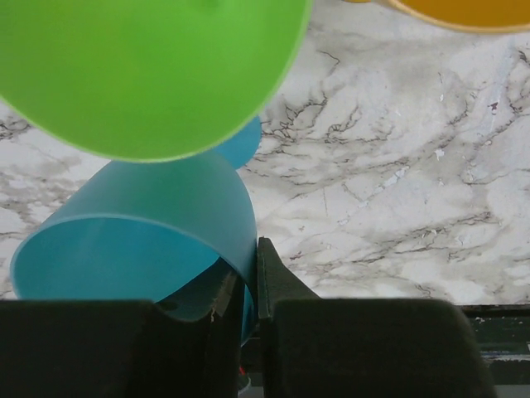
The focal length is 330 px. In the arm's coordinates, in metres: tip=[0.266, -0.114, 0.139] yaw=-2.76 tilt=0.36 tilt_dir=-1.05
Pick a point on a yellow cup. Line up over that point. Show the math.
Yellow cup: at (464, 16)
Where the gripper would land: (267, 148)
Gap right in the image: about 0.050 m
Gap up in the image: about 0.092 m
Image right, in the arm's axes = (cos(yaw), sin(yaw)) = (cos(-2.76), sin(-2.76)) = (-0.928, -0.372)
Image up, in the arm's axes = (-sin(yaw), cos(yaw)) = (0.372, -0.928)
Move = gap right * image right + gap up * image up = 0.050 * (-0.928, -0.372) + 0.092 * (0.372, -0.928) = (-0.012, -0.104) m
New position = tip + move = (0.266, -0.114) + (-0.012, -0.104) = (0.254, -0.218) m
Distance to move = sqrt((-0.012)^2 + (-0.104)^2) = 0.105 m
Lined up already (within 0.02 m)? 0.105 >= 0.02, so no
